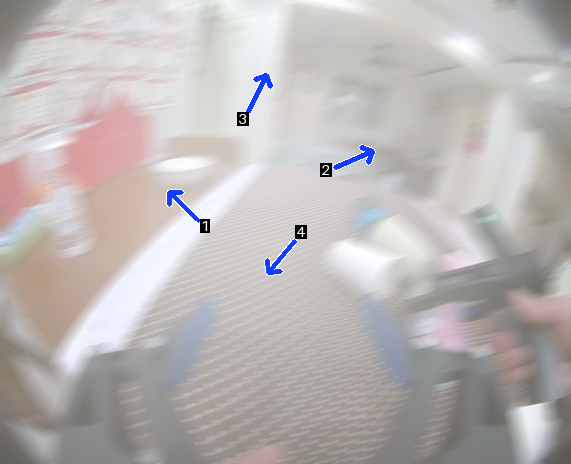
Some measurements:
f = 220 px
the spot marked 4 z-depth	305 mm.
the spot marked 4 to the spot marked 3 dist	2354 mm.
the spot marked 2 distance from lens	4116 mm.
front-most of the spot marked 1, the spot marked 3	The spot marked 1.
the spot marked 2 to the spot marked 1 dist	4511 mm.
